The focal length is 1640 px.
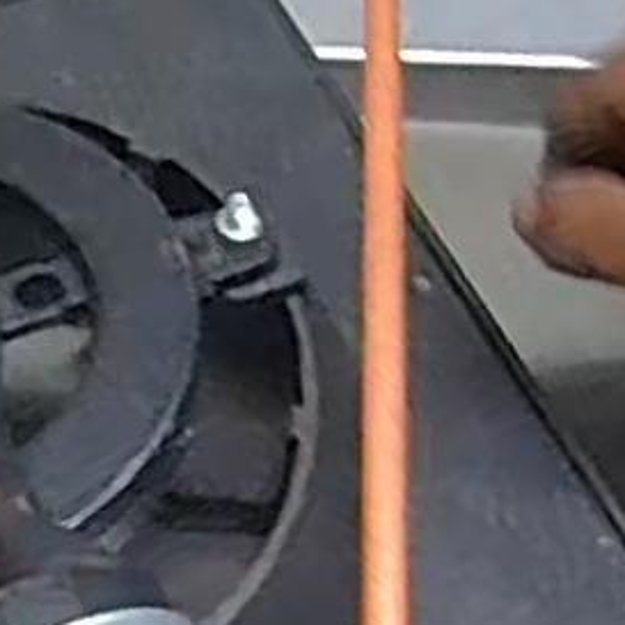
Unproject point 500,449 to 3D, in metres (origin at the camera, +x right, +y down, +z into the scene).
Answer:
(0.046, 0.034, 0.402)

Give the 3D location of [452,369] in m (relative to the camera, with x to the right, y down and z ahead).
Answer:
(0.035, 0.014, 0.416)

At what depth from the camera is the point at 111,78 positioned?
479 mm

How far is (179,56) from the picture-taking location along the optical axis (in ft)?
1.594

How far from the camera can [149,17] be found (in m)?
0.494

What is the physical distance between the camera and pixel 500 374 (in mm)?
417

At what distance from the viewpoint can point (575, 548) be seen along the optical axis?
387 millimetres

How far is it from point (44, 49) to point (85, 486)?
18.7 centimetres

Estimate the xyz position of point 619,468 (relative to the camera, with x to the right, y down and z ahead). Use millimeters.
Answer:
(81, 41, 430)

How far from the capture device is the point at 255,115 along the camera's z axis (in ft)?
1.546

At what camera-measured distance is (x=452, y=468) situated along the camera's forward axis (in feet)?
1.310

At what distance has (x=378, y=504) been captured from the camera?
0.972 ft

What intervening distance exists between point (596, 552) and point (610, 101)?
10.6cm

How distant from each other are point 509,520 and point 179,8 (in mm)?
198

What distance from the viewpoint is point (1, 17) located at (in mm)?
485
